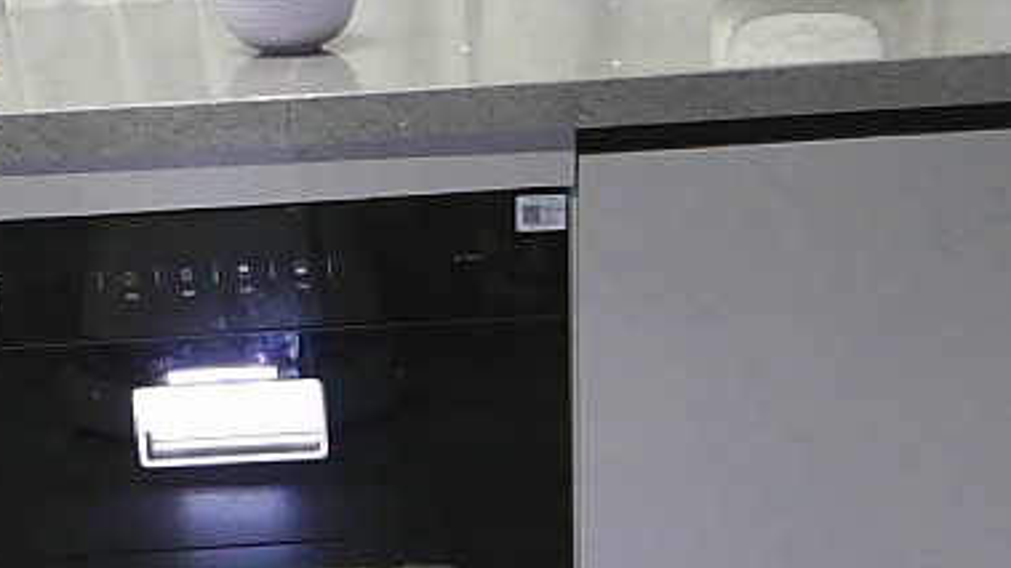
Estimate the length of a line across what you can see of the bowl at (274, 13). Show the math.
Actual size: about 11.4 cm
Endpoints: (220, 13), (350, 13)
Size in pixels = 350 - 220 = 130 px
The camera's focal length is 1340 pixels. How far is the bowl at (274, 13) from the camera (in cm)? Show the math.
Depth = focal length * actual size / size in pixels = 1340 * 11.4 / 130 = 117.5 cm
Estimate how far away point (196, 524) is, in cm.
118.7
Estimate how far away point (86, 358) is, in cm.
112.4
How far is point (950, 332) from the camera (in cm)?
111.2
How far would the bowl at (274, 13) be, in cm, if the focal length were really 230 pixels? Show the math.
Depth = focal length * actual size / size in pixels = 230 * 11.4 / 130 = 20.2 cm
